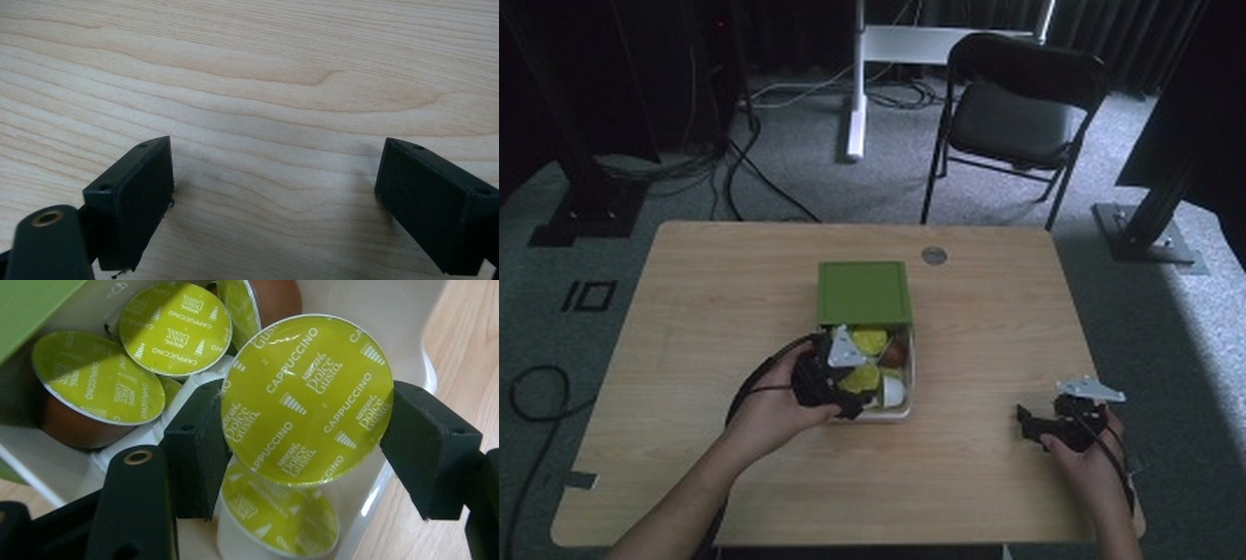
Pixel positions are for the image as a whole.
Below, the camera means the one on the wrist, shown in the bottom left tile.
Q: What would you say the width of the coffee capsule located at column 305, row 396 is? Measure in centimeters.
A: around 5.2 centimeters
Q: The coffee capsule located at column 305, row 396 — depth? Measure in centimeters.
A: around 8.8 centimeters
